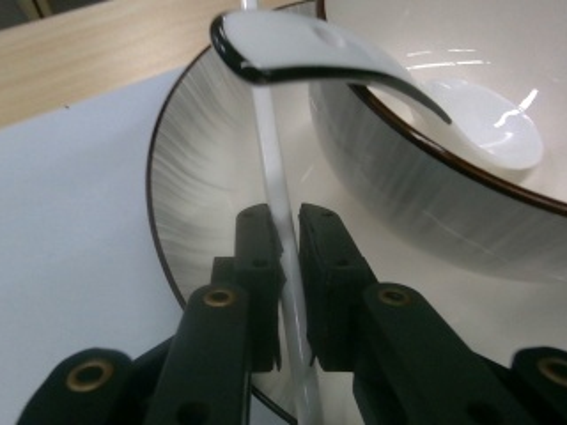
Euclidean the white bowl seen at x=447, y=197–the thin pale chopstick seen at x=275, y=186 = 40 millimetres
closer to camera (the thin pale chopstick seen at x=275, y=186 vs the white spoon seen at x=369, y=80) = The white spoon
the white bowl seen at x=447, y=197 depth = 78 millimetres
